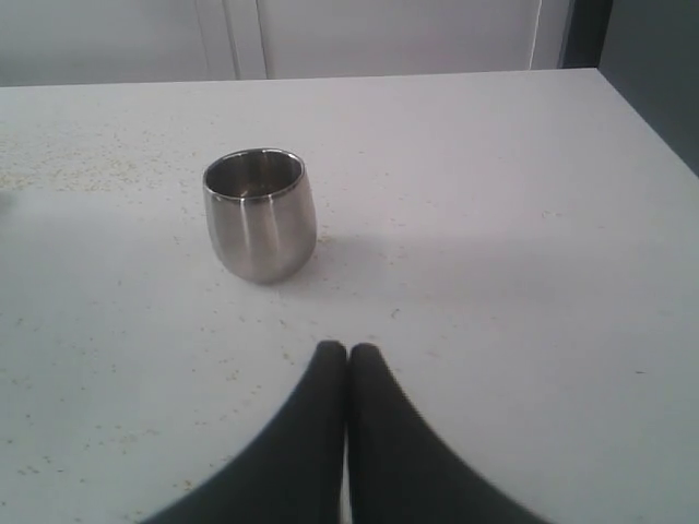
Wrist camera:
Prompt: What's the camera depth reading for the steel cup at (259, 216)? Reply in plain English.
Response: It's about 35.2 centimetres away.

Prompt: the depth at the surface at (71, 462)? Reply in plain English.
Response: The depth is 28.9 centimetres.

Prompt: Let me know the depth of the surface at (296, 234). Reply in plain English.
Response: Its depth is about 37.6 centimetres.

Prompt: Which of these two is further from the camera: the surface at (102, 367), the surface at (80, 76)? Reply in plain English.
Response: The surface at (80, 76) is more distant.

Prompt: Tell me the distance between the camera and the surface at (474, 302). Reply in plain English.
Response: That's 36.4 centimetres.

